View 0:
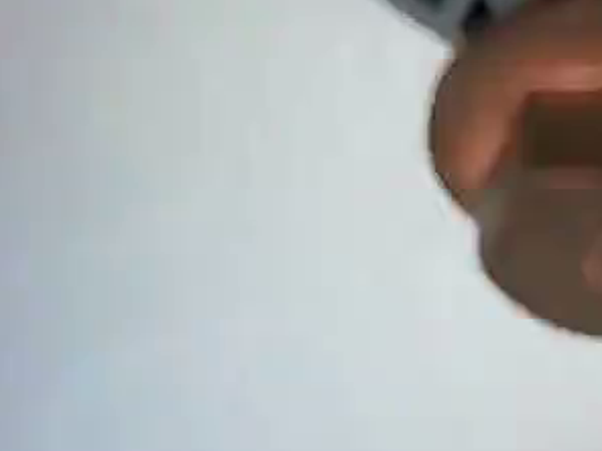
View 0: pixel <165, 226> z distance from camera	329mm.
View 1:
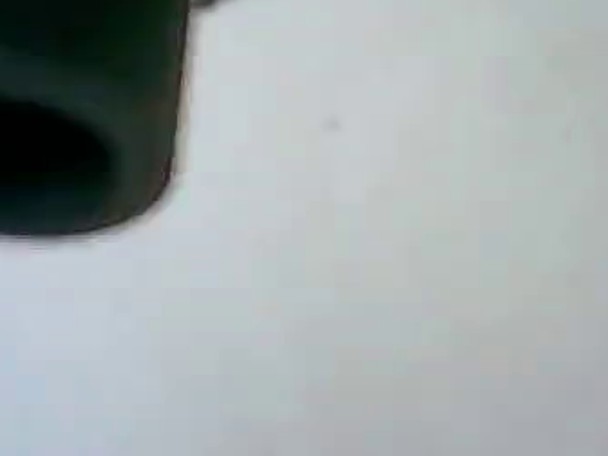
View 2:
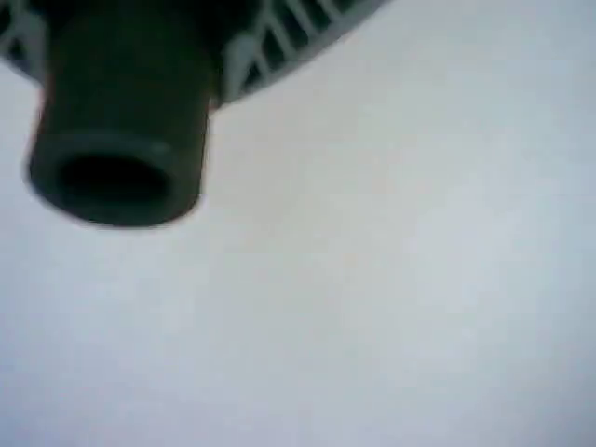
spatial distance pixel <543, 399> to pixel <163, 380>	228mm.
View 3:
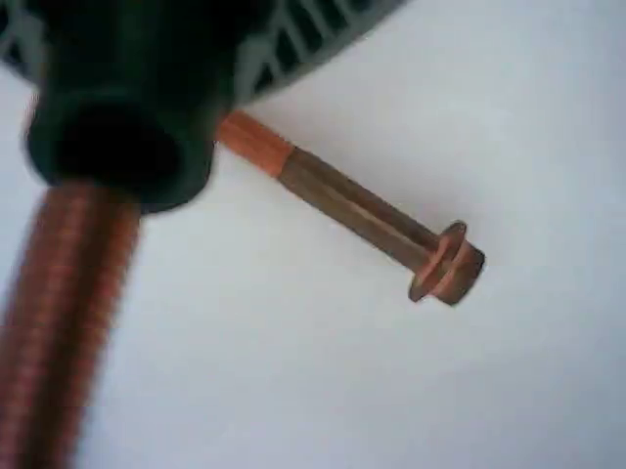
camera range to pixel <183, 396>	174mm.
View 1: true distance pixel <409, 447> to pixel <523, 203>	79mm.
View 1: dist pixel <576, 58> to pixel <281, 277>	97mm.
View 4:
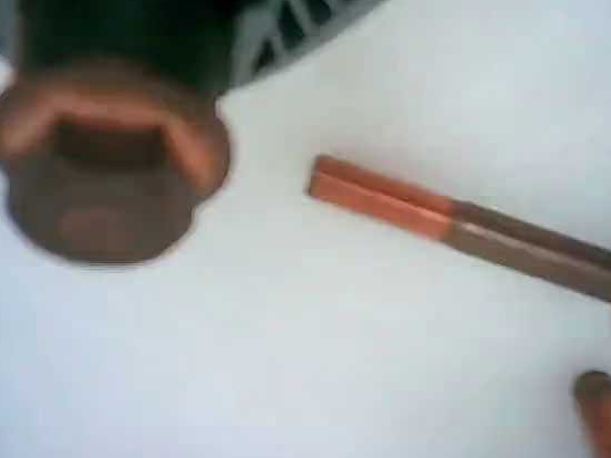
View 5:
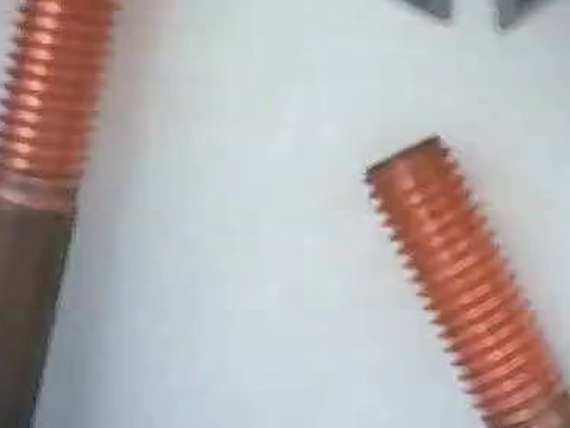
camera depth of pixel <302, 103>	157mm.
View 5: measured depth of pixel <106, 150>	150mm.
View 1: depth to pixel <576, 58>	197mm.
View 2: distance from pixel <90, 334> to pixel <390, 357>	186mm.
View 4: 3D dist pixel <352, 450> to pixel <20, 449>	122mm.
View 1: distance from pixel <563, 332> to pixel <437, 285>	36mm.
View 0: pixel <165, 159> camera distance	336mm.
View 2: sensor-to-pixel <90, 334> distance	263mm.
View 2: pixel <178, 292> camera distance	277mm.
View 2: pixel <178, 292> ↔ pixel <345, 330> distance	111mm.
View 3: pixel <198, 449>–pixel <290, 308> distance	67mm.
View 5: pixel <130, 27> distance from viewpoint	150mm.
